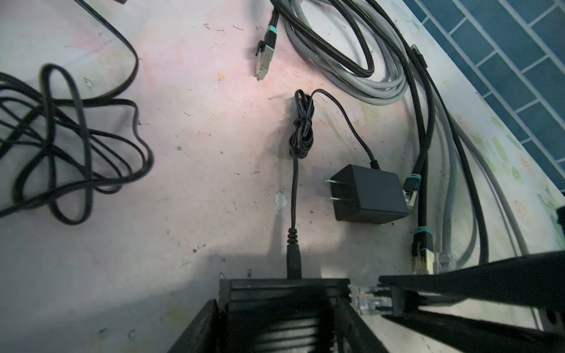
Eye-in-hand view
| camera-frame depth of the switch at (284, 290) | 9 centimetres |
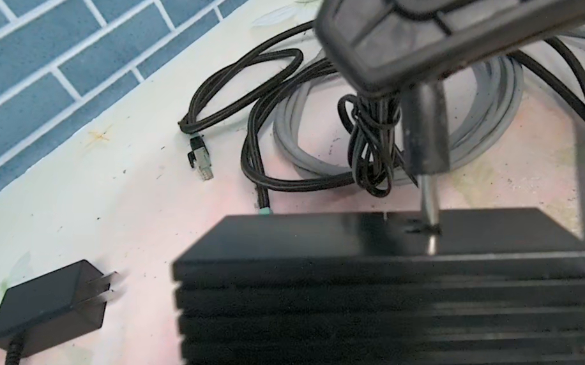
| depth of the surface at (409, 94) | 7 centimetres |
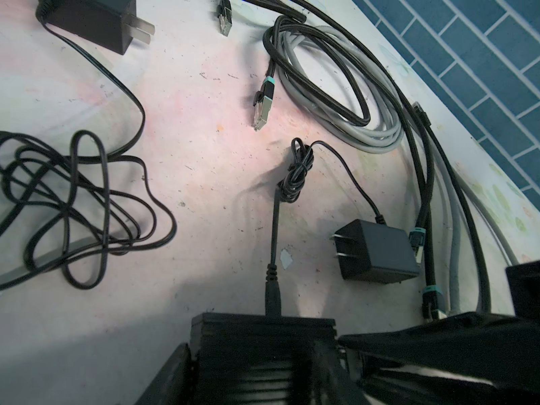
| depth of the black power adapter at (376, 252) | 16 centimetres |
